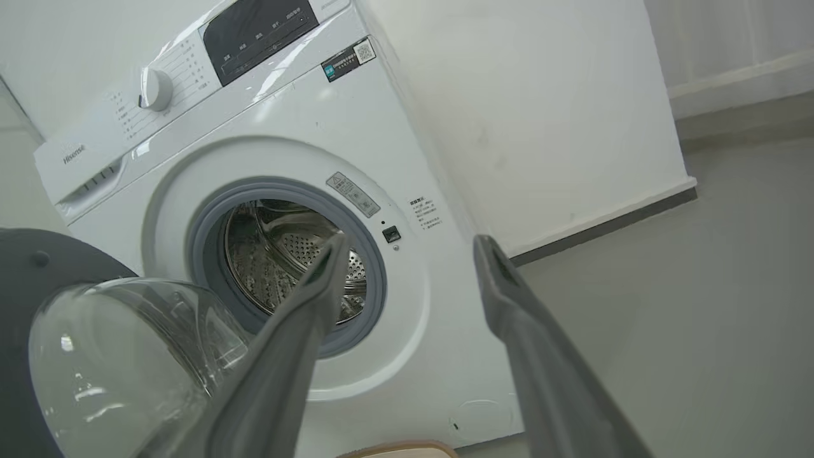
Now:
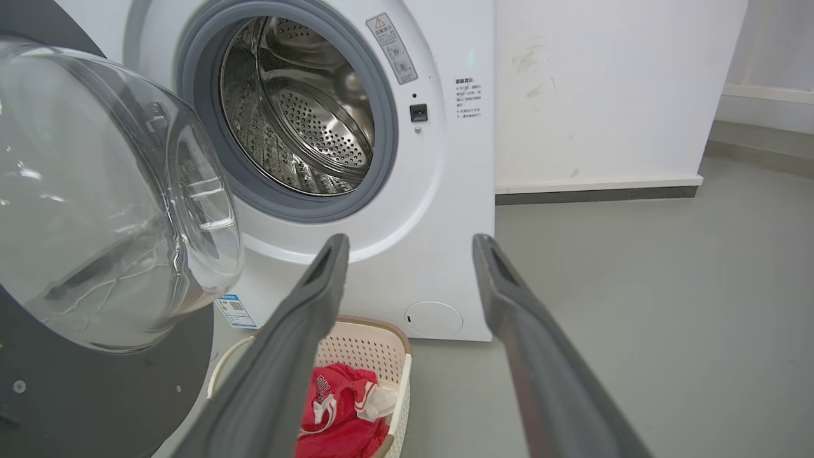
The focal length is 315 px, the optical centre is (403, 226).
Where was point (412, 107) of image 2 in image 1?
[384, 231]
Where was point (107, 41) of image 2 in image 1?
[128, 255]
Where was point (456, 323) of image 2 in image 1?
[505, 417]
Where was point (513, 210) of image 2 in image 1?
[530, 269]
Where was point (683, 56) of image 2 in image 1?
[619, 88]
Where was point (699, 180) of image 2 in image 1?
[694, 182]
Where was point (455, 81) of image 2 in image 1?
[410, 203]
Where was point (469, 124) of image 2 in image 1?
[435, 232]
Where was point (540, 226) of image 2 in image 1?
[560, 276]
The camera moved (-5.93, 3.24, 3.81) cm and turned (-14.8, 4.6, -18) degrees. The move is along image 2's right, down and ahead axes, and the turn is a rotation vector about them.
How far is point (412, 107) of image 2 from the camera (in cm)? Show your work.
Match in image 1: (384, 231)
Lens distortion: small
Corrected for the turn = (384, 231) rotated by (14.8, -4.6, 18) degrees = (370, 139)
Disparity in x = 370 - 412 = -42 px
Pixels from centre = 370 - 403 = -33 px
Depth = (focal length × move right - pixels from centre × move ahead) / disparity = (315 × (-5.93) - (-33) × 3.81) / (-42) = (-1867.95 - (-125.73)) / (-42) = -1742.22 / (-42) = 41.5 cm
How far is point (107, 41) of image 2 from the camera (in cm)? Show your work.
Match in image 1: (128, 255)
Lens distortion: too large to triangulate
Estimated depth ≈ 42.1 cm
